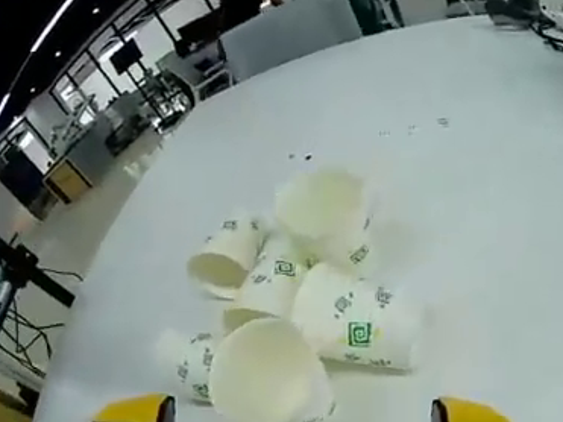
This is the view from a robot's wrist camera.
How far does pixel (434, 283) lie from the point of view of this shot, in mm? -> 236
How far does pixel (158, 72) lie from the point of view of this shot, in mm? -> 4483
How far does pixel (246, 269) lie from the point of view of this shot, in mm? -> 294
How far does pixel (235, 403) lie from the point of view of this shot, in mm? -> 162
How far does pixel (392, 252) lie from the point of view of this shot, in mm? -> 279
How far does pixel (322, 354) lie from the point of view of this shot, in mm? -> 188
